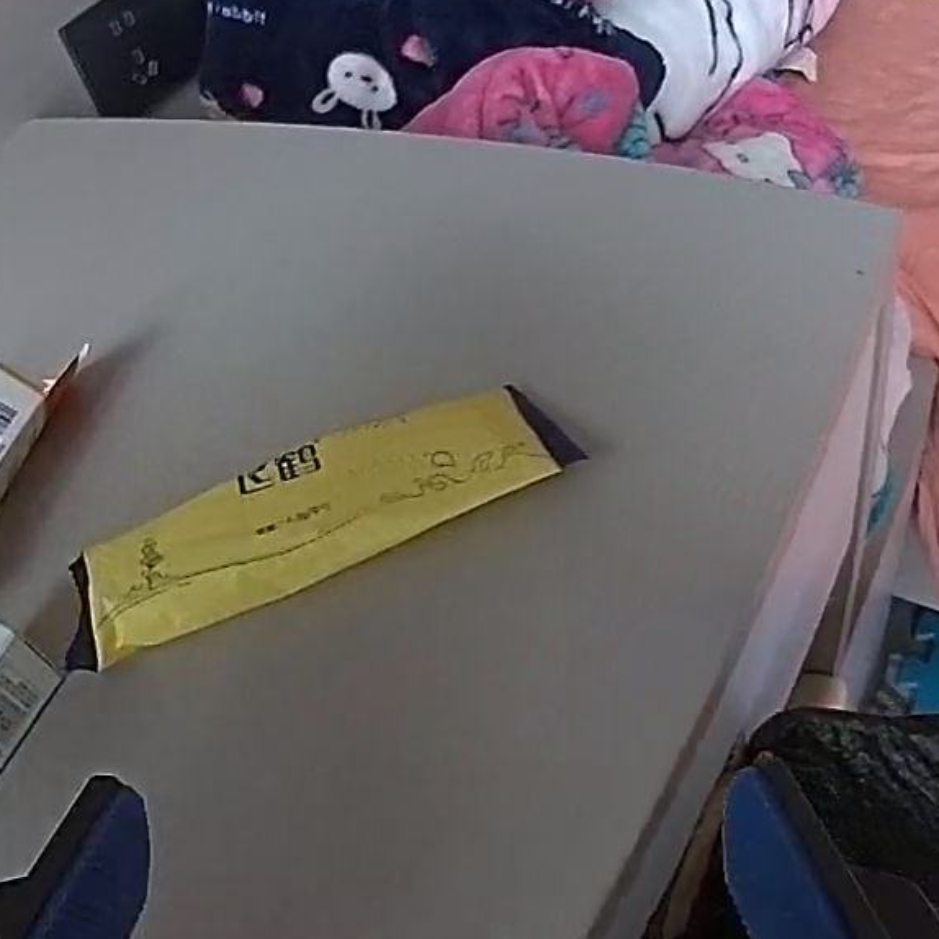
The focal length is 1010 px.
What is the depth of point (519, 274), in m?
0.336
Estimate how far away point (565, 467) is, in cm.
28.1
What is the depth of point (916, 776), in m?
0.293
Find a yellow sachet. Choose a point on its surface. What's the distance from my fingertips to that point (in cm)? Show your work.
Where the fingertips would meet: at (443, 809), depth ≈ 12.9 cm
Yellow sachet: at (293, 519), depth ≈ 26.6 cm
Ahead = object depth - fingertip depth = 26.6 - 12.9 = 13.7 cm
Right of the fingertips ≈ -3.9 cm
Down from the fingertips ≈ -4.0 cm
Total distance = √(ahead² + right² + down²) = √(13.7² + (-3.9)² + (-4.0)²) = 14.8 cm
